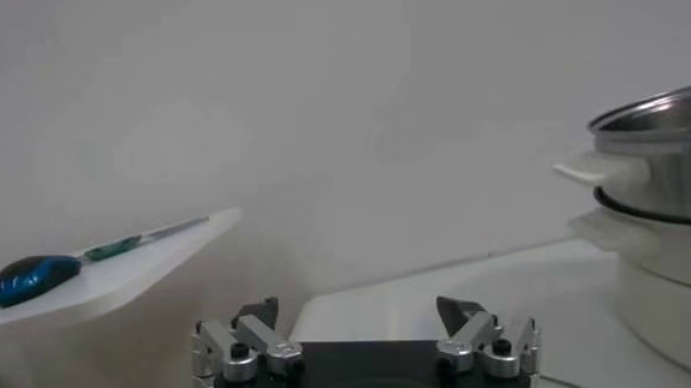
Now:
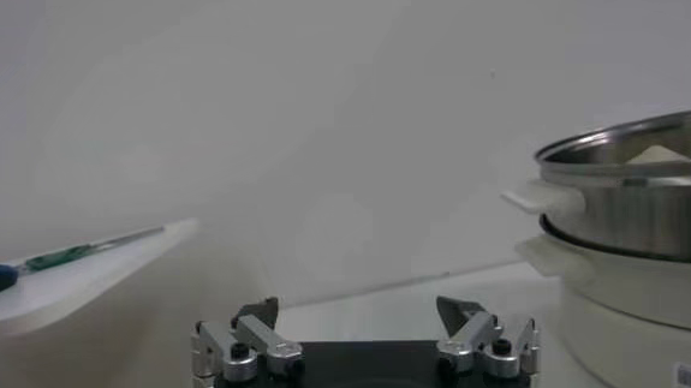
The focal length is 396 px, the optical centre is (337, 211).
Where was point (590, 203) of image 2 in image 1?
[655, 171]
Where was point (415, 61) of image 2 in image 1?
[452, 35]
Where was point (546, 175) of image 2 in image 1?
[602, 145]
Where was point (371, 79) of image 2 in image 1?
[407, 57]
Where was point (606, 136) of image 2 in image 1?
[669, 100]
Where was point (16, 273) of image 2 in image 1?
[78, 263]
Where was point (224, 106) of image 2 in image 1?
[260, 94]
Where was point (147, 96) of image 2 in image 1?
[186, 89]
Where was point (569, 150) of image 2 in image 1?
[627, 118]
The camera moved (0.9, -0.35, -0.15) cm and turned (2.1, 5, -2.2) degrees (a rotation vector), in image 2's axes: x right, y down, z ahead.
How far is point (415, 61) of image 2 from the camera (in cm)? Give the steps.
Match in image 1: (452, 35)
Lens distortion: small
With the camera's turn undone = (452, 35) rotated by (-2.1, -5, 2.2) degrees = (420, 59)
Disparity in x = 420 - 415 = 5 px, too small to triangulate
Depth by eye ≈ 62.2 cm
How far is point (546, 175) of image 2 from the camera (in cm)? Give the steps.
Match in image 1: (602, 145)
Lens distortion: small
With the camera's turn undone = (602, 145) rotated by (-2.1, -5, 2.2) degrees = (555, 172)
Disparity in x = 555 - 546 = 9 px, too small to triangulate
Depth by eye ≈ 36.8 cm
